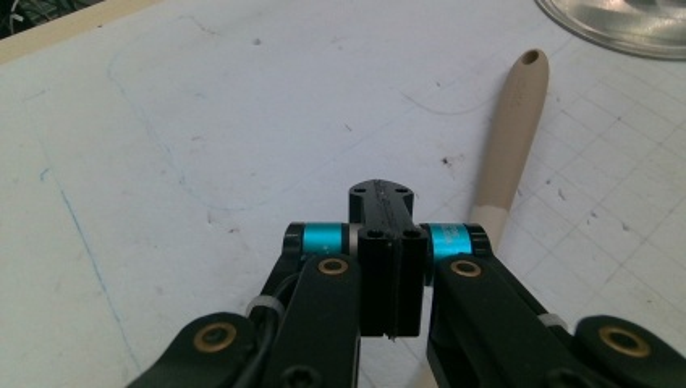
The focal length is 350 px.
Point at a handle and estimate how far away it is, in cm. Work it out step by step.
Location: (512, 136)
Edge pixels: (492, 123), (534, 135)
Apparent span = √((534 - 492)² + (135 - 123)²) = 44 px
True span ≈ 2.2 cm
Depth = focal length × true span / apparent span = 350 × 2.2 / 44 = 17.5 cm
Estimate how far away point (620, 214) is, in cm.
16.9
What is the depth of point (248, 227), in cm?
17.2
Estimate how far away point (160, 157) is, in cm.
19.5
